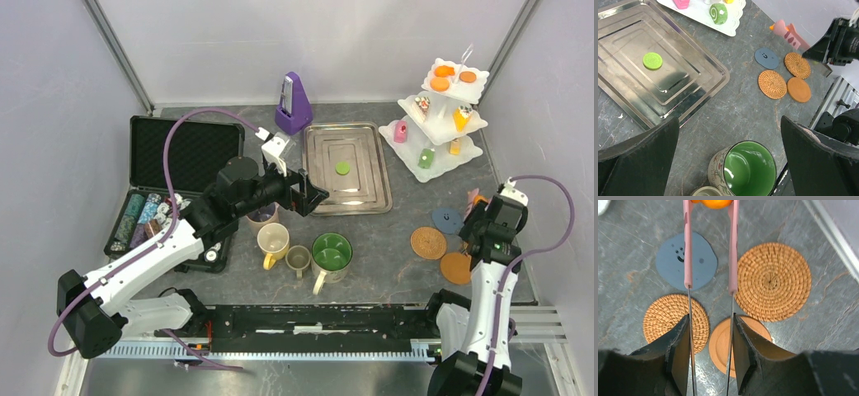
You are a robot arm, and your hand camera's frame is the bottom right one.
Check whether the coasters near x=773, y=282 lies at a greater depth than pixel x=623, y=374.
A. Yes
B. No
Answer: A
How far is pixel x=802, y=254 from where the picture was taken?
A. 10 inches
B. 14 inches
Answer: A
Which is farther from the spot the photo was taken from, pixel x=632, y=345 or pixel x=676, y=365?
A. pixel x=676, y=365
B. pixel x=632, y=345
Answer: B
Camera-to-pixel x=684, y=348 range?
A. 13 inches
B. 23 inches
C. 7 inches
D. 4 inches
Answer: D
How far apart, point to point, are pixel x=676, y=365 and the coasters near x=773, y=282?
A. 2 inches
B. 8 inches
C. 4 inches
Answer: B
